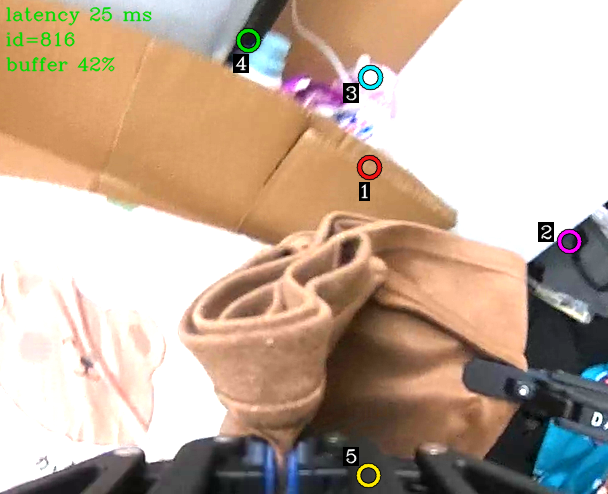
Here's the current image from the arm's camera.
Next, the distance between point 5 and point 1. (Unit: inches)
18.6 inches.
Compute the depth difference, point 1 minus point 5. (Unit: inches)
17.6 inches.
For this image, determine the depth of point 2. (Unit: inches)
33.7 inches.
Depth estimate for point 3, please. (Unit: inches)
27.9 inches.
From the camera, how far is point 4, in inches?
23.1 inches.
